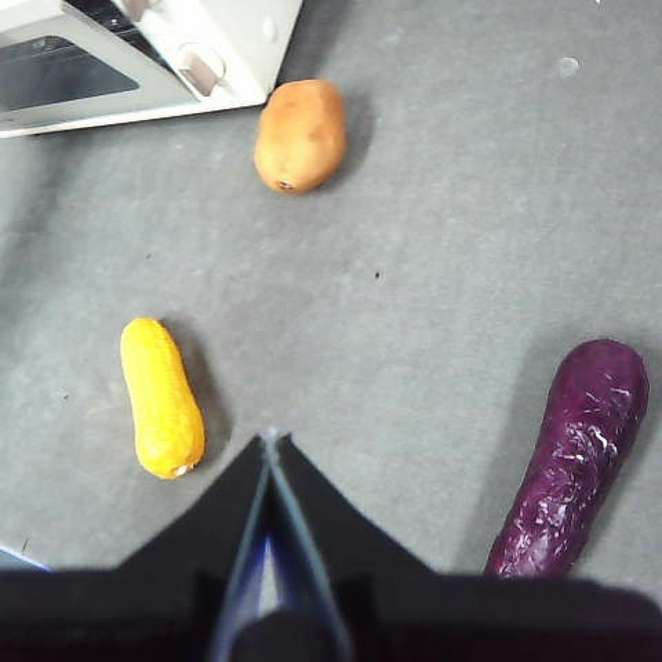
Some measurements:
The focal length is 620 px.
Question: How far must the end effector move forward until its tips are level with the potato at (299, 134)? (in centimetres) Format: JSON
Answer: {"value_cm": 33.4}

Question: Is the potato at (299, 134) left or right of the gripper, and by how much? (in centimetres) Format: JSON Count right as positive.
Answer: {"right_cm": 1.8}

